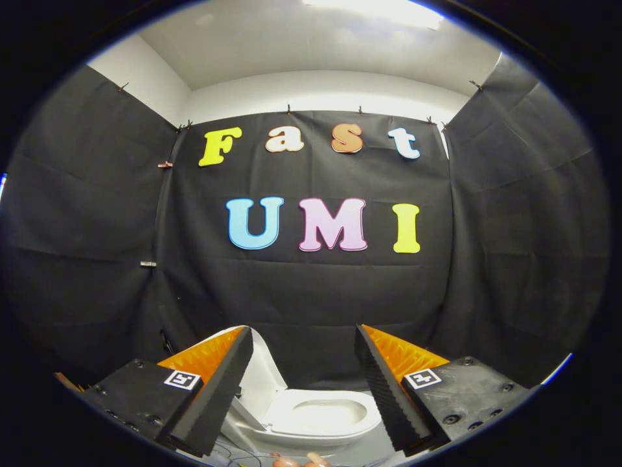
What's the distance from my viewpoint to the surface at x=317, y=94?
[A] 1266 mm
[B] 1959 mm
A
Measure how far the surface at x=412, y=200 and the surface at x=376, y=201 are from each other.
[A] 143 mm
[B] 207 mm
B
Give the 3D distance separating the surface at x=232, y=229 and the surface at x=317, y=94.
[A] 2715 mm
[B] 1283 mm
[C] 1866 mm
B
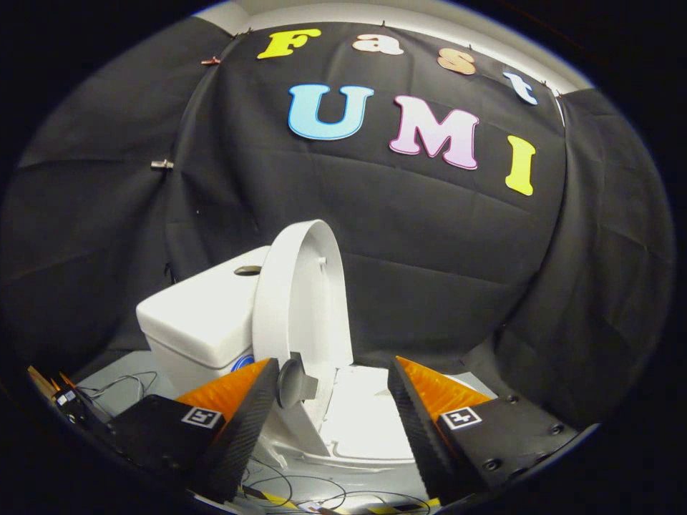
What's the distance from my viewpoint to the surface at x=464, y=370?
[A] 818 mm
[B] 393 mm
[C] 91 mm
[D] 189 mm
A
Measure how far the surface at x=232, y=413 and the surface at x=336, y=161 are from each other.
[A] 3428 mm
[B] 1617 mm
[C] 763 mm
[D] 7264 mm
C
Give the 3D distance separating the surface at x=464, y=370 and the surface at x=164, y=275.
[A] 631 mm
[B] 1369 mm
B
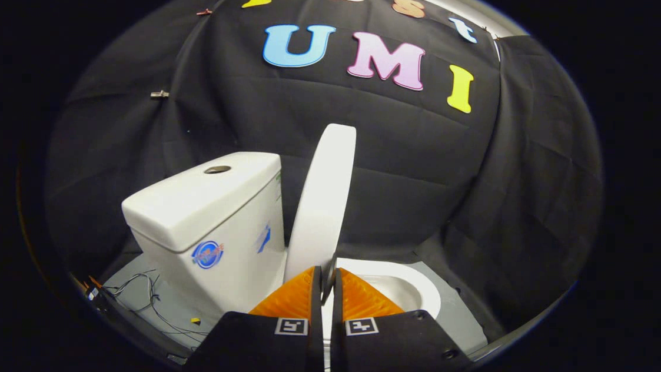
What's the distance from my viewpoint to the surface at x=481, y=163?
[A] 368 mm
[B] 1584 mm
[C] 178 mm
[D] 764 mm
D
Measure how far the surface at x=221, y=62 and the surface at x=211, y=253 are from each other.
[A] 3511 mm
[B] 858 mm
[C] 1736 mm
B
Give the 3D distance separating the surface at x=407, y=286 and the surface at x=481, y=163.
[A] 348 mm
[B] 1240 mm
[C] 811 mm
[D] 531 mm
C
